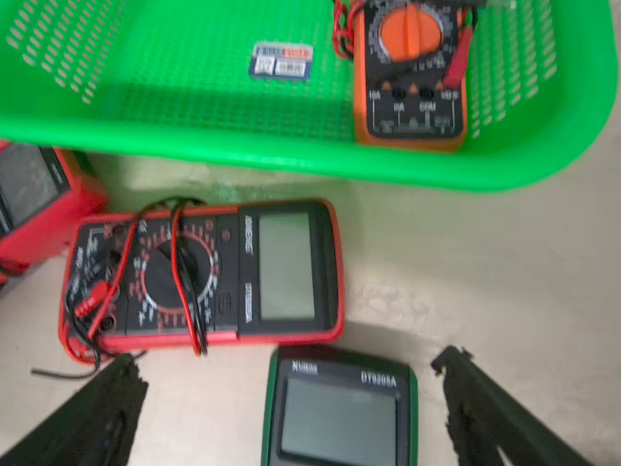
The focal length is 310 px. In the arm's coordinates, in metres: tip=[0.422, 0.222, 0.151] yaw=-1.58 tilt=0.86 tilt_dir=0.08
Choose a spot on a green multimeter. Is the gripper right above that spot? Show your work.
Green multimeter: at (340, 416)
Where the gripper would land: (309, 353)
Offset right in the image ≈ 0.017 m
Offset up in the image ≈ -0.031 m
Image right, in the arm's axes = (cos(yaw), sin(yaw)) = (cos(-1.58), sin(-1.58)) = (-0.009, -1.000)
Image up, in the arm's axes = (-sin(yaw), cos(yaw)) = (1.000, -0.009)
Move = offset right × image right + offset up × image up = 0.017 × (-0.009, -1.000) + (-0.031) × (1.000, -0.009) = (-0.031, -0.017) m
Goal = tip + move = (0.422, 0.222) + (-0.031, -0.017) = (0.391, 0.205) m
Distance to move = √((-0.031)² + (-0.017)²) = 0.035 m
Lined up (within 0.02 m)? 0.035 ≥ 0.02, so no
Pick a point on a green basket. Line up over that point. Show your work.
Green basket: at (283, 164)
Where the gripper would land: (309, 353)
Offset right in the image ≈ -0.008 m
Offset up in the image ≈ 0.083 m
Image right, in the arm's axes = (cos(yaw), sin(yaw)) = (cos(-1.58), sin(-1.58)) = (-0.009, -1.000)
Image up, in the arm's axes = (-sin(yaw), cos(yaw)) = (1.000, -0.009)
Move = offset right × image right + offset up × image up = -0.008 × (-0.009, -1.000) + 0.083 × (1.000, -0.009) = (0.083, 0.007) m
Goal = tip + move = (0.422, 0.222) + (0.083, 0.007) = (0.505, 0.229) m
Distance to move = √(0.083² + 0.007²) = 0.083 m
Lined up to begin with (within 0.02 m)? 0.083 ≥ 0.02, so no
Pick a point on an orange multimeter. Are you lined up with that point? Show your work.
Orange multimeter: at (408, 39)
Where the gripper would land: (309, 353)
Offset right in the image ≈ 0.074 m
Offset up in the image ≈ 0.189 m
Image right, in the arm's axes = (cos(yaw), sin(yaw)) = (cos(-1.58), sin(-1.58)) = (-0.009, -1.000)
Image up, in the arm's axes = (-sin(yaw), cos(yaw)) = (1.000, -0.009)
Move = offset right × image right + offset up × image up = 0.074 × (-0.009, -1.000) + 0.189 × (1.000, -0.009) = (0.188, -0.076) m
Goal = tip + move = (0.422, 0.222) + (0.188, -0.076) = (0.610, 0.146) m
Distance to move = √(0.188² + (-0.076)²) = 0.203 m
Lined up (within 0.02 m)? 0.203 ≥ 0.02, so no
